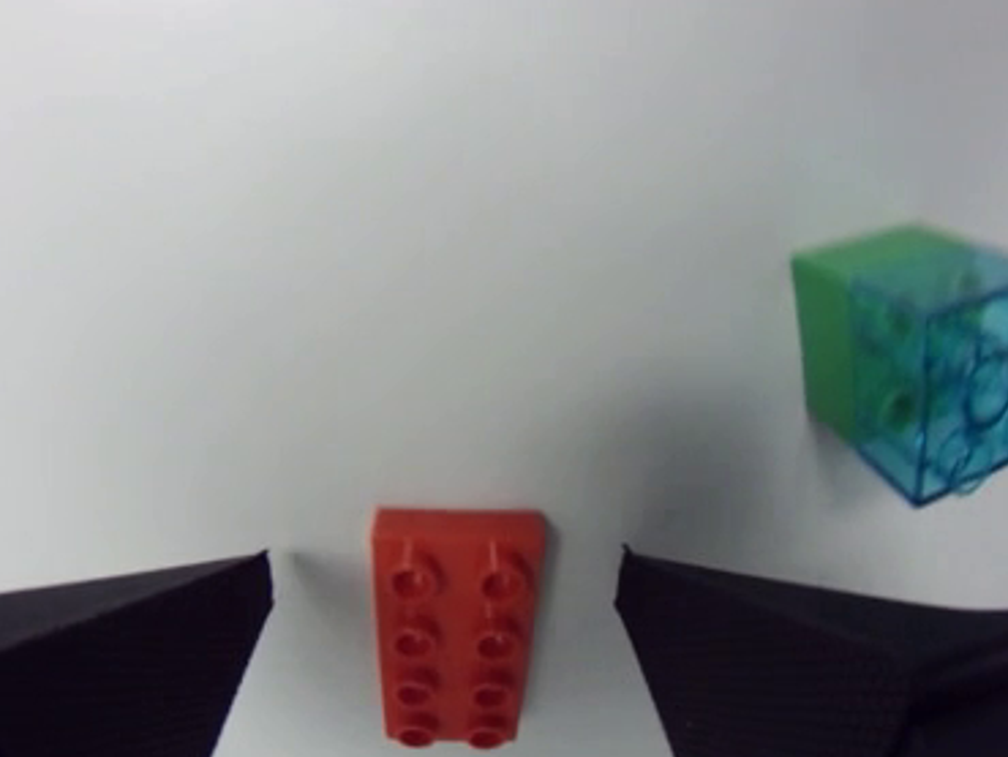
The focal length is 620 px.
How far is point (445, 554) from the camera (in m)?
0.11
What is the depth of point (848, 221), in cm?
8.8
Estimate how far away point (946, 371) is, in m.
0.06
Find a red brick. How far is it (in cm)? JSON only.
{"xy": [461, 622], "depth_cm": 11.3}
